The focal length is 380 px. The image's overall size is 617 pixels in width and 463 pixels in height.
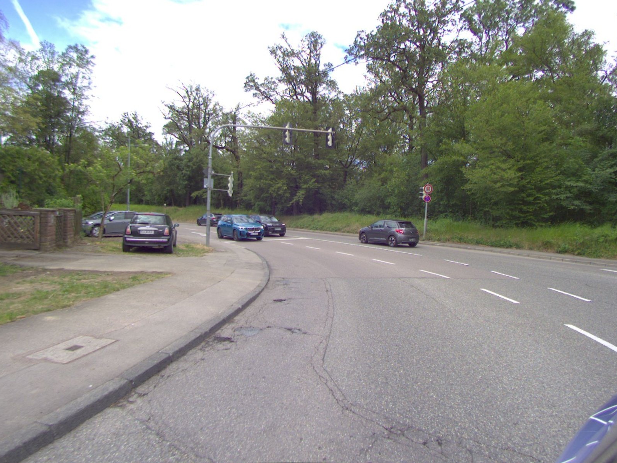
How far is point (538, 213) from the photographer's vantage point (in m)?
21.8

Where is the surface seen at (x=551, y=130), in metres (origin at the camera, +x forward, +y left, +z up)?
(24.65, -15.28, 6.13)

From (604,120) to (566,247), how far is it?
31.3ft

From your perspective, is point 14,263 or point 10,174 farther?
point 10,174

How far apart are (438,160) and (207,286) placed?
2312 cm

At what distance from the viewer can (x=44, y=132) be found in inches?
1079

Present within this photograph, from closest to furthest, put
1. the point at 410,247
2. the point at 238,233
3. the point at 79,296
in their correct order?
the point at 79,296
the point at 410,247
the point at 238,233

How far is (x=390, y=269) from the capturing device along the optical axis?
39.4 ft

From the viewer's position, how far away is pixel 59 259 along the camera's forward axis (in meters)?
9.73

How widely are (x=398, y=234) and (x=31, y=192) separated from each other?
17.4 m

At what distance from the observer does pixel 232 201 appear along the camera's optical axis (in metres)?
58.4

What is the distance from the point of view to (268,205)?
50728 millimetres

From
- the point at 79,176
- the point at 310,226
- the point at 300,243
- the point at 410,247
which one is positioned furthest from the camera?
the point at 310,226

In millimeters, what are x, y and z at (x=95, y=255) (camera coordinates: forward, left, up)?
(11174, 6339, -688)

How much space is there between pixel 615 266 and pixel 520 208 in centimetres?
799

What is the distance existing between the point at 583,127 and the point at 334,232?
17003 millimetres

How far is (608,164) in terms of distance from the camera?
20.7 m

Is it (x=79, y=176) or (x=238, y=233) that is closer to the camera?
(x=238, y=233)

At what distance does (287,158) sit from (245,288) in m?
35.5

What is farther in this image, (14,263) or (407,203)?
(407,203)

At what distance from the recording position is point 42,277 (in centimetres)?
736

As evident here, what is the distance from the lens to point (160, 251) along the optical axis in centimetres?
1361

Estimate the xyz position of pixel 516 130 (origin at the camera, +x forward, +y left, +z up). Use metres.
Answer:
(21.69, -11.56, 5.39)
